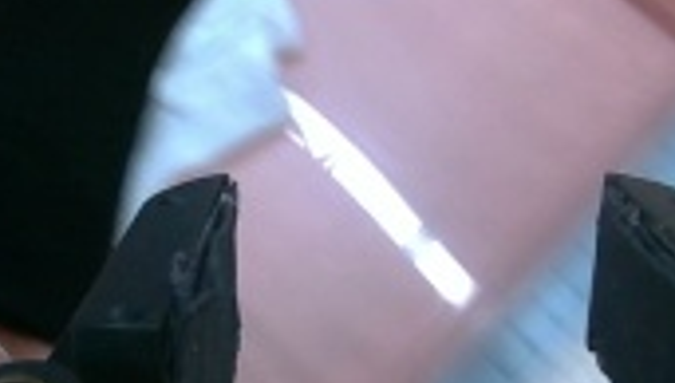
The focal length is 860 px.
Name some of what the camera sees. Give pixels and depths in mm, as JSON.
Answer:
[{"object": "basket", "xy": [613, 92], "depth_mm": 236}]

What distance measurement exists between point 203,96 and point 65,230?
0.168 ft

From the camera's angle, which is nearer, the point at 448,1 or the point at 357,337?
the point at 357,337

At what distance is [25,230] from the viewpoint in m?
0.210

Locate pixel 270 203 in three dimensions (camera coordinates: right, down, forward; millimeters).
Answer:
(-18, 3, 231)

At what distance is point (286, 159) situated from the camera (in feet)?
0.769

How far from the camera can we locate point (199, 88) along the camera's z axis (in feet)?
0.768

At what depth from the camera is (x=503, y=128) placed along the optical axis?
235 mm

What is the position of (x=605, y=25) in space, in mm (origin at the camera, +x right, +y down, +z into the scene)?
(76, -47, 241)

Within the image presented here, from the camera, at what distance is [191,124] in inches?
9.11

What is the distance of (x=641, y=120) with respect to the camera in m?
0.233

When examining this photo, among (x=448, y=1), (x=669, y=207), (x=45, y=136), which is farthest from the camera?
(x=448, y=1)

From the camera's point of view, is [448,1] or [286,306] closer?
[286,306]

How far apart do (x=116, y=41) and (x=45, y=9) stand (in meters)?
0.020

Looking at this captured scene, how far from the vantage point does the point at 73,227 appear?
21.6 cm

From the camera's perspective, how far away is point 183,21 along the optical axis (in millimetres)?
238

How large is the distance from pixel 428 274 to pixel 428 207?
1.8 cm

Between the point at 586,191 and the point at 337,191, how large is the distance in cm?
6.6
